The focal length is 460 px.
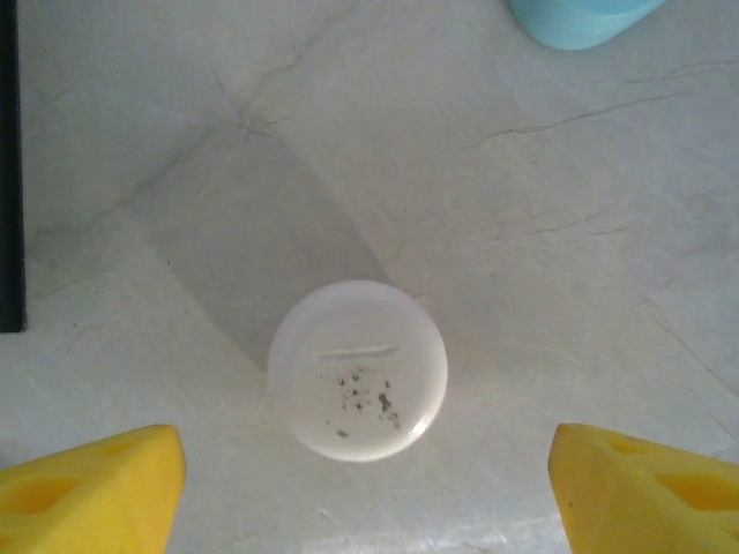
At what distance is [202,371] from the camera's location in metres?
0.138

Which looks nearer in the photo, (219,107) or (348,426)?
(348,426)

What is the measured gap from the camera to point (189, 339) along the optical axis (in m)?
0.138

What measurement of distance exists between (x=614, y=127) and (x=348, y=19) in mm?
89

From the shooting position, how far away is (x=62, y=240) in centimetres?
13.7

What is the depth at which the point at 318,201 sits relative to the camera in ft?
0.453

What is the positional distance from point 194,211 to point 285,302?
39 mm

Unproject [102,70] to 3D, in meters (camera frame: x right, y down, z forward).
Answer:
(-0.080, -0.064, 0.137)

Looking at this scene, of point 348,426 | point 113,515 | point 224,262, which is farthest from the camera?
point 224,262

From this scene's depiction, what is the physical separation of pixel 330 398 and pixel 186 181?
78 millimetres

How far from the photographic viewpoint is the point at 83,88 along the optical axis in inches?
5.41

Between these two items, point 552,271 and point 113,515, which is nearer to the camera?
point 113,515

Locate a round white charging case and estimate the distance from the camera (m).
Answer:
(359, 369), 0.117 m

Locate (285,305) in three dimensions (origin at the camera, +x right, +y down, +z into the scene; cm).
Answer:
(-2.3, 0.8, 13.8)

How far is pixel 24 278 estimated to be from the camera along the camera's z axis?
0.450 feet

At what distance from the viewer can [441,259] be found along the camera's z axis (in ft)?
0.454

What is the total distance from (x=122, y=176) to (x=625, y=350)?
163 mm

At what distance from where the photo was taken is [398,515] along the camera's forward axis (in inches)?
5.44
